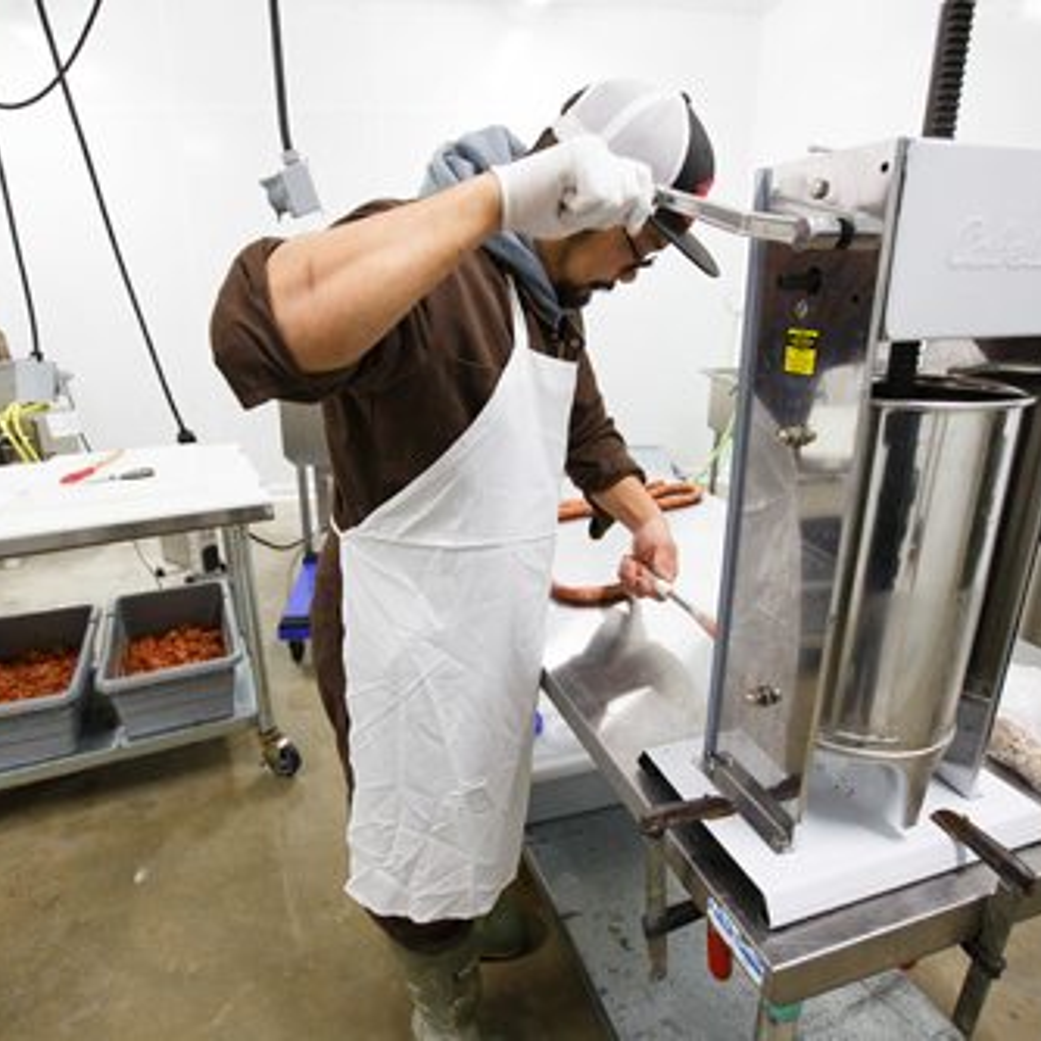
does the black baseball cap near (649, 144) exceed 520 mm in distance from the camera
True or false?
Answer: True.
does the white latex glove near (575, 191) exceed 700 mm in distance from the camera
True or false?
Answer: True.
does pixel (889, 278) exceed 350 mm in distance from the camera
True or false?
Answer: True.
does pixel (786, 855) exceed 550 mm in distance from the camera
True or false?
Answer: True.
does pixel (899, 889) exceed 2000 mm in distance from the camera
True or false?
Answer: False.
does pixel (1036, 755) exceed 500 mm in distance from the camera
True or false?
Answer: True.
